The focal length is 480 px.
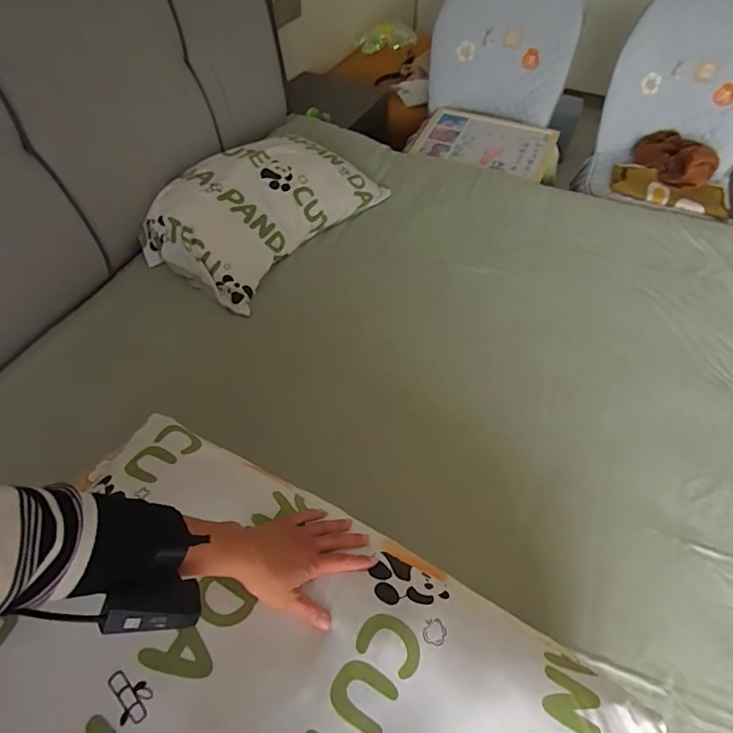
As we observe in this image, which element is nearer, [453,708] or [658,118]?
[453,708]

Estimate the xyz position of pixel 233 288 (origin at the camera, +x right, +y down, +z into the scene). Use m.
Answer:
(-0.302, -0.177, 1.091)

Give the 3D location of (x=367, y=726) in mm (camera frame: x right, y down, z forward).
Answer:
(1, 325, 424)

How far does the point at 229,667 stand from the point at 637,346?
96.9 centimetres

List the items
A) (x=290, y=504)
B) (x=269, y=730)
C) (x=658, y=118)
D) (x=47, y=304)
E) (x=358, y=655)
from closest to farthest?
(x=269, y=730)
(x=358, y=655)
(x=290, y=504)
(x=47, y=304)
(x=658, y=118)

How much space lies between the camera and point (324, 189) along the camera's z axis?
1258 millimetres

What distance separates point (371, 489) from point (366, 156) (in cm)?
105.5

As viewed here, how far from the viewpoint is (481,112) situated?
65.20 inches

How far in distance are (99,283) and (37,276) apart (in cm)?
12.0

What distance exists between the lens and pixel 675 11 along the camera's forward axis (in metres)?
1.322

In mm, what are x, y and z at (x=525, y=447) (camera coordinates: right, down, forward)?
(293, 148, 868)

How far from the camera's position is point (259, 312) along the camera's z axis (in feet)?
3.569

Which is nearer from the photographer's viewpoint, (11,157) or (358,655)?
(358,655)

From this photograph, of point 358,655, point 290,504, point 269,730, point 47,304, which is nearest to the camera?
point 269,730

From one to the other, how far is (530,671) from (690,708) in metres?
0.360

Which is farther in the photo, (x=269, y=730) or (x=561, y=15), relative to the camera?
(x=561, y=15)

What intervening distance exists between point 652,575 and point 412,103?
183.0 cm

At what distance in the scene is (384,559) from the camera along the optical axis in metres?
0.545

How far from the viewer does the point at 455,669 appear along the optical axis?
457 mm

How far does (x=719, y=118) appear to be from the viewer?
56.08 inches

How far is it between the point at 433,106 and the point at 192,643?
1.758 m

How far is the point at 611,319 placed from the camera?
3.479ft

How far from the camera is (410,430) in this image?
0.901 meters
